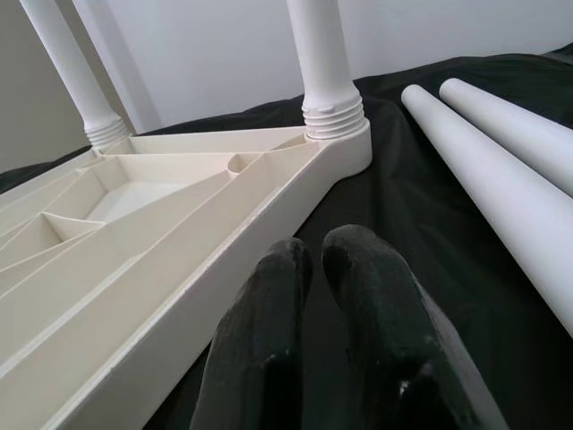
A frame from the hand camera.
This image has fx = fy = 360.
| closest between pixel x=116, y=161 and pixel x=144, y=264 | pixel x=144, y=264 |
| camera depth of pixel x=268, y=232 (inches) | 8 |
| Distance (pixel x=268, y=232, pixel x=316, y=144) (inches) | 3 |
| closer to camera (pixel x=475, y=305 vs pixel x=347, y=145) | pixel x=475, y=305 |
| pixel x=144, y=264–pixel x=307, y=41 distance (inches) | 7 |
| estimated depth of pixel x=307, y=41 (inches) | 10 |
